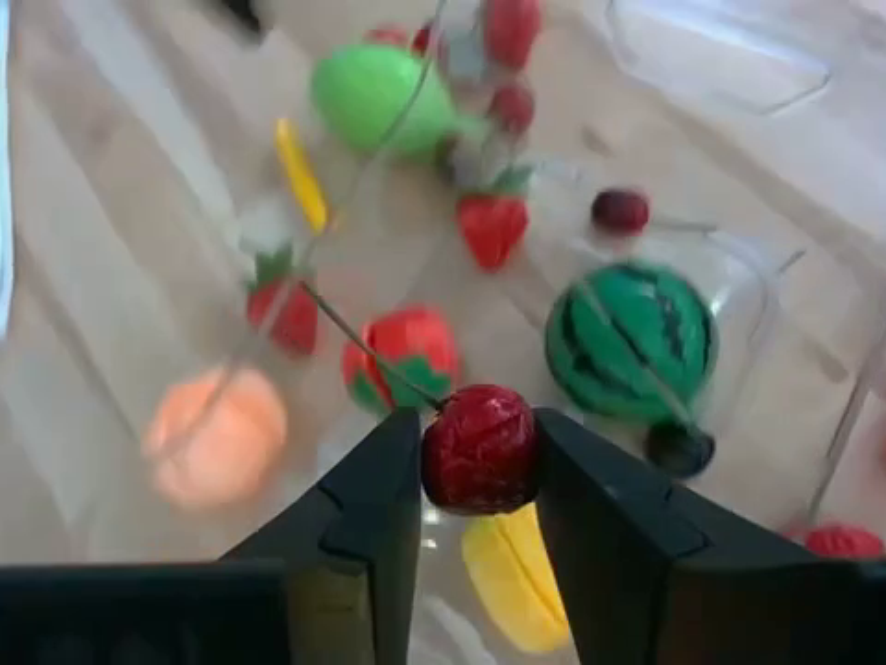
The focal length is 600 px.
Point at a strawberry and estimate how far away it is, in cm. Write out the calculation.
Pixel: (506, 28)
Edges: (484, 35), (538, 35)
Size in pixels = 538 - 484 = 54 px
Physical size ~ 2.7 cm
Depth = focal length * physical size / size in pixels = 600 * 2.7 / 54 = 30.0 cm
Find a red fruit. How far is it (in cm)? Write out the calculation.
Pixel: (478, 470)
Edges: (478, 385), (478, 512)
Size in pixels = 512 - 385 = 127 px
Physical size ~ 2.1 cm
Depth = focal length * physical size / size in pixels = 600 * 2.1 / 127 = 9.9 cm
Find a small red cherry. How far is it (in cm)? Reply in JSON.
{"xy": [844, 542], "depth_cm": 21.2}
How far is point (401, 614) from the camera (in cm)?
7.8
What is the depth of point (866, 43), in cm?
29.2
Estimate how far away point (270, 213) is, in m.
0.306
